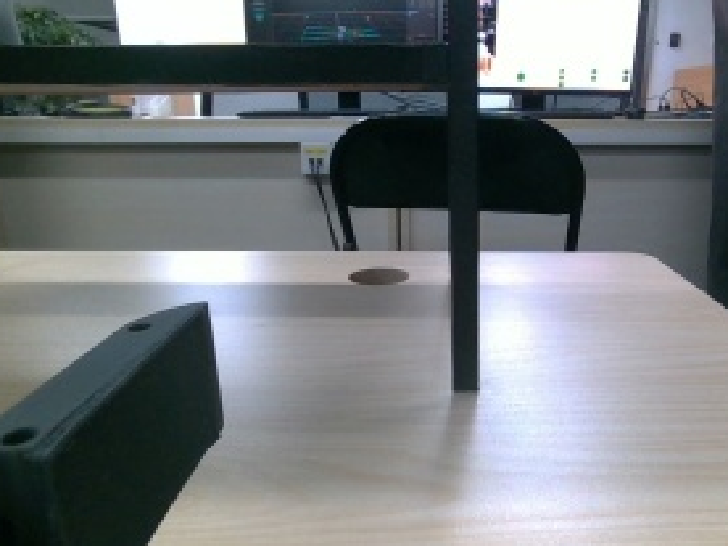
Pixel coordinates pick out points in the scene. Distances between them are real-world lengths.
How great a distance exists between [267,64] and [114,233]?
1.499 meters

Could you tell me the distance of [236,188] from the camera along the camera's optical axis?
1589 millimetres

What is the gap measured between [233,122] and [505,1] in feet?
2.906

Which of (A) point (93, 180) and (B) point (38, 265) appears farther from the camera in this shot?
(A) point (93, 180)

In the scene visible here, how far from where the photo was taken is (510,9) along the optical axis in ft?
5.583

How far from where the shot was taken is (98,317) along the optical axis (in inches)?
16.75

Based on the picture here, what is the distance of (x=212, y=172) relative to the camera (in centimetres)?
158.1

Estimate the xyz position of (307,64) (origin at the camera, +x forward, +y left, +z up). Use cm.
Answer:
(26.6, 2.5, 9.4)

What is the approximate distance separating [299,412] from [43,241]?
1605 mm

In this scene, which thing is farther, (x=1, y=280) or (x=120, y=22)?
(x=120, y=22)

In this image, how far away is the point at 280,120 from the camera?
5.067 feet

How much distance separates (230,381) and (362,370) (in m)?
0.071

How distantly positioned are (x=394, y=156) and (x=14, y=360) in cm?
70.6

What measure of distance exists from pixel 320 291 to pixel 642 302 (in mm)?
250

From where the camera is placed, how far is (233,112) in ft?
7.918

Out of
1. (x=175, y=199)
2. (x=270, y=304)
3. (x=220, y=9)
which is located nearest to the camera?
(x=270, y=304)

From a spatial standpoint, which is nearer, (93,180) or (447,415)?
(447,415)

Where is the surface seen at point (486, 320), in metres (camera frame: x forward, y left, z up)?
(0.388, -0.085, -0.033)

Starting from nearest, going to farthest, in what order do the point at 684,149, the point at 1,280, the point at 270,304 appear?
the point at 270,304, the point at 1,280, the point at 684,149

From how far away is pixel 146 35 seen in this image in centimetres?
420.5

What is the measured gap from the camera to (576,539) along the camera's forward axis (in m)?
0.185

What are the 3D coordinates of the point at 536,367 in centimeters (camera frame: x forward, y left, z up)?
(31.4, -9.8, -5.4)

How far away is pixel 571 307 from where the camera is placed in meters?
0.406
